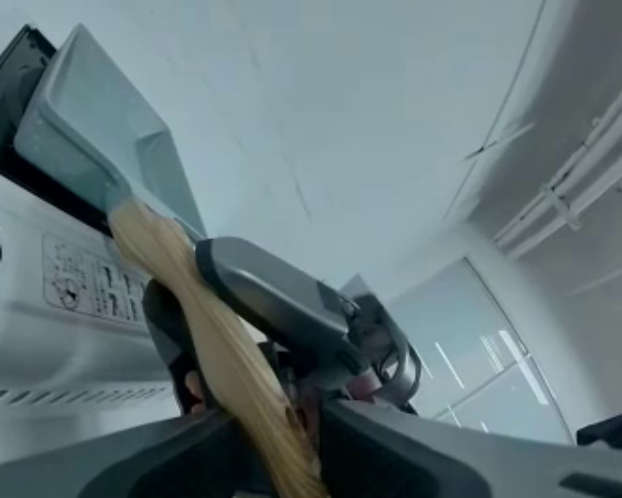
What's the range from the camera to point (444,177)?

I'd say 159.4cm.

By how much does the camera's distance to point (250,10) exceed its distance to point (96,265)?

Approximately 31.3cm.

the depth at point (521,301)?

Its depth is about 250.0cm.

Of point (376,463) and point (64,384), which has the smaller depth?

Point (376,463), it seems.

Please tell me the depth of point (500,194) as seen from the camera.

Somewhere near 267.4cm.

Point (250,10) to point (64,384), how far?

61.6cm or so.

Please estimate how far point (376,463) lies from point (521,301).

I'd say 322.5cm.

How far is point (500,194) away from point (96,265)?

roughly 332.2cm

